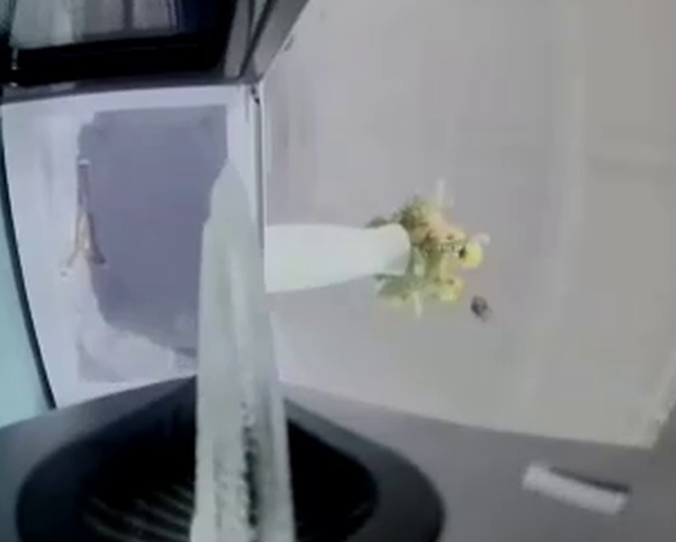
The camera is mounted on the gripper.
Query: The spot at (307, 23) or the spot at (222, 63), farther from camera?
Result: The spot at (307, 23)
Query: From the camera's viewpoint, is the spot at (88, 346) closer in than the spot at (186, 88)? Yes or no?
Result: No
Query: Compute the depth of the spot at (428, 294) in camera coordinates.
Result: About 53.6 cm
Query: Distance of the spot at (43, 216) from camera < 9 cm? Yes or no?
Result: No
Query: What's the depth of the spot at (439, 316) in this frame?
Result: About 347.7 cm
